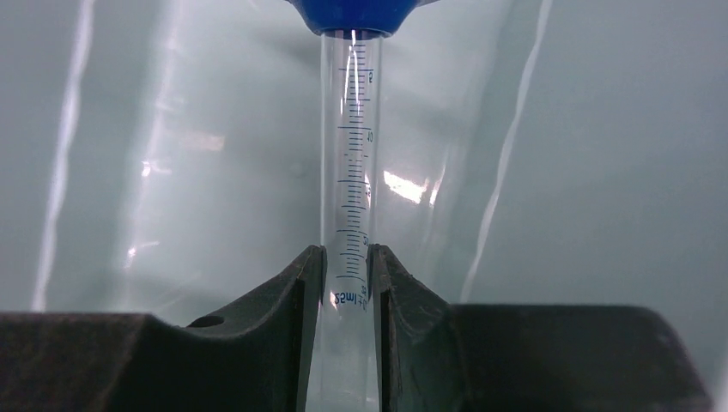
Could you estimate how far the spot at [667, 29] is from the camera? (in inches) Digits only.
7.6
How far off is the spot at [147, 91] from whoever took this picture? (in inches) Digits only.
7.5
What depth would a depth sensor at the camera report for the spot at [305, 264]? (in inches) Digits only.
4.6
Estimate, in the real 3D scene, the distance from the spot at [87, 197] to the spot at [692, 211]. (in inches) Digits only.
13.0
